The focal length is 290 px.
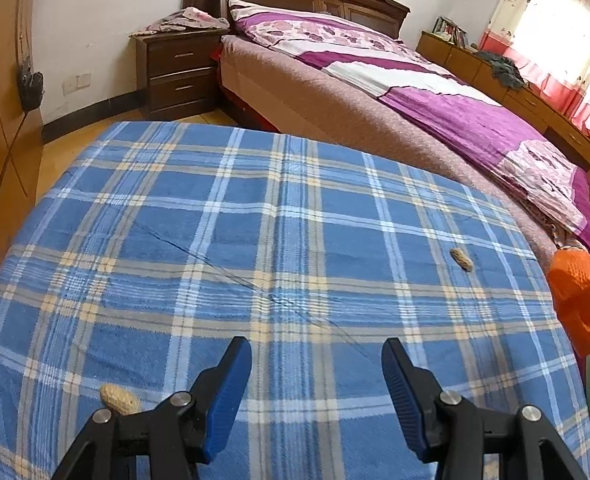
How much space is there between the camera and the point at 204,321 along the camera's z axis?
16.1cm

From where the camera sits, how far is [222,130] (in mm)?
309

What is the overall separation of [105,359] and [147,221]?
0.360 feet

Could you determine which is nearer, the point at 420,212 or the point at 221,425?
the point at 221,425

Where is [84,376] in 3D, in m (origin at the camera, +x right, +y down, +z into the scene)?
(-0.126, 0.074, 0.119)

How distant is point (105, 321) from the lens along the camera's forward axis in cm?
14.5

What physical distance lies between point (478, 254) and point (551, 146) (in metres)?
1.83

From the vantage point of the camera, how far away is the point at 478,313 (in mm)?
203

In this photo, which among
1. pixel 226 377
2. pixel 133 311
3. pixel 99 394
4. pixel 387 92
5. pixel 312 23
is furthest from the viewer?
pixel 312 23

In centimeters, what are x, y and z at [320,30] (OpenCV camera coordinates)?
(11.7, -128.6, 140.2)

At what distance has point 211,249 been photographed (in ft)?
0.64

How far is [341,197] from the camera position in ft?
0.87

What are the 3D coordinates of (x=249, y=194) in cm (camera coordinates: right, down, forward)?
(-3.9, -4.0, 24.3)

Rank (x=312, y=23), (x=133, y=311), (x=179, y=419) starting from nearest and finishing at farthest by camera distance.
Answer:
(x=179, y=419), (x=133, y=311), (x=312, y=23)

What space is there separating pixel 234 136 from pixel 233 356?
266 millimetres

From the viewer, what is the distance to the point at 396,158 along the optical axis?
761 millimetres

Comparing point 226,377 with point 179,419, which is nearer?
point 179,419

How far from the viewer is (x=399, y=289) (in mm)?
205

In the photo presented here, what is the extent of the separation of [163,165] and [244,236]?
0.12 metres

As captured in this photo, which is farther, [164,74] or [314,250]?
[164,74]

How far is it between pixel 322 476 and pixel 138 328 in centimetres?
13.3

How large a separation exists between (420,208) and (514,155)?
1.993 feet

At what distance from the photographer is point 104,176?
22.8cm
